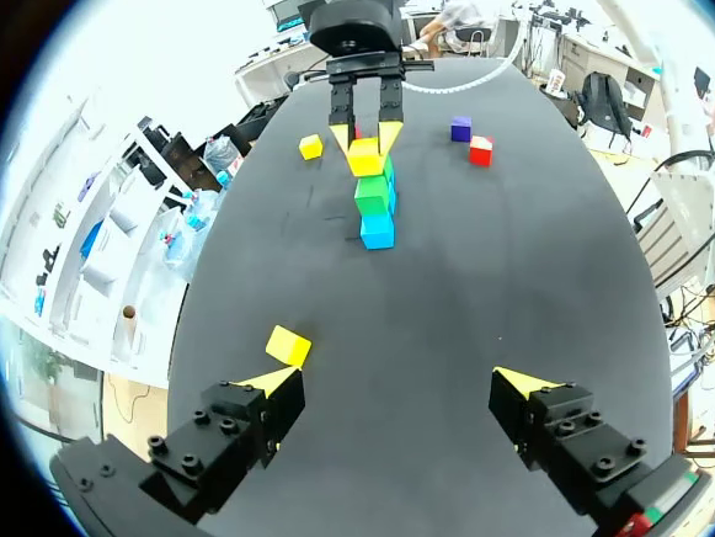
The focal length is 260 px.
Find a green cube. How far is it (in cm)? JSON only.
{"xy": [372, 196], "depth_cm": 25.0}
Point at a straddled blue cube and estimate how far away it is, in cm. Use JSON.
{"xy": [377, 230], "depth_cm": 26.7}
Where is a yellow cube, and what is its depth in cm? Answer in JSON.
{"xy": [289, 347], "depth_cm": 22.4}
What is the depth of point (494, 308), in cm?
23.8
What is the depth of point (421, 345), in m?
0.236
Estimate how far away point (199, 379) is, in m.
0.254
